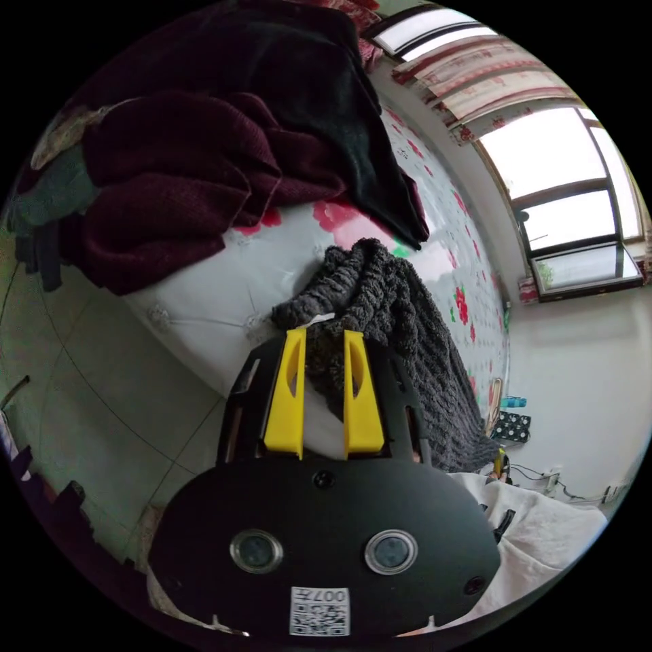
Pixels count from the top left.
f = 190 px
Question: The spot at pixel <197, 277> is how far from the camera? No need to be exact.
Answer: 7 in

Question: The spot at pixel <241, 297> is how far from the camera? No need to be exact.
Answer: 9 in

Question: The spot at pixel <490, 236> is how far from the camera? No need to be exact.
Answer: 59 in

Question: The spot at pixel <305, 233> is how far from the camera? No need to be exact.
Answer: 11 in

